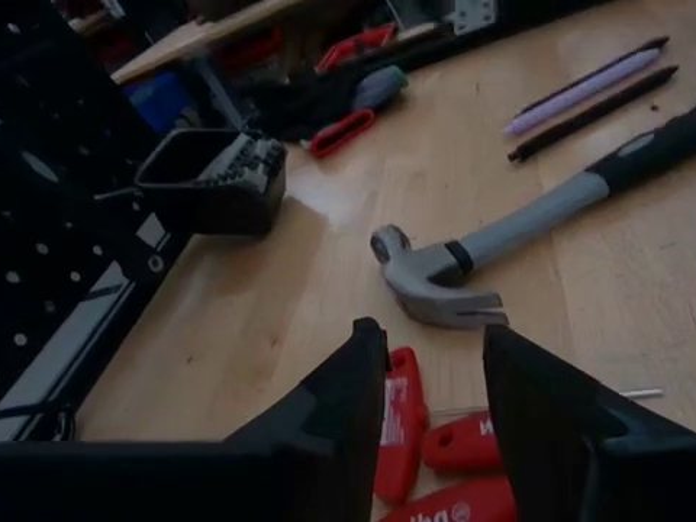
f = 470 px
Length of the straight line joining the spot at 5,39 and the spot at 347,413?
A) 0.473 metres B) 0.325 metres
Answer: A
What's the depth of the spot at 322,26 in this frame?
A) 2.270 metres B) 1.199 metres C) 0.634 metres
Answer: A
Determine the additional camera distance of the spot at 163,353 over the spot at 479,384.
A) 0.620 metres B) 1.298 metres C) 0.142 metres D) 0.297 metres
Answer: C
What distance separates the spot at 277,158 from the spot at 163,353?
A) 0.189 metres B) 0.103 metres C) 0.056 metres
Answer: A
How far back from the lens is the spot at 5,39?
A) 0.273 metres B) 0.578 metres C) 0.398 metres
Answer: C
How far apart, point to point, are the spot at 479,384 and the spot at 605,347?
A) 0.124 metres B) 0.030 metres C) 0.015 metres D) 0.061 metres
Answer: D
